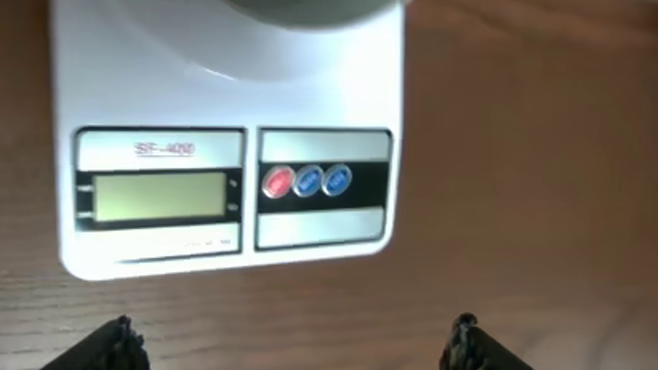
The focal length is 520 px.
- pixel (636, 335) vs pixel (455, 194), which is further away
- pixel (636, 335)
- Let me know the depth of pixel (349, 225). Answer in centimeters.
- 25.0 centimetres
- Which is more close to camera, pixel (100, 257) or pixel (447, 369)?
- pixel (447, 369)
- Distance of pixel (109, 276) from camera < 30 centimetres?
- yep
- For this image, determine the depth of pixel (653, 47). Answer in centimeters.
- 37.0 centimetres
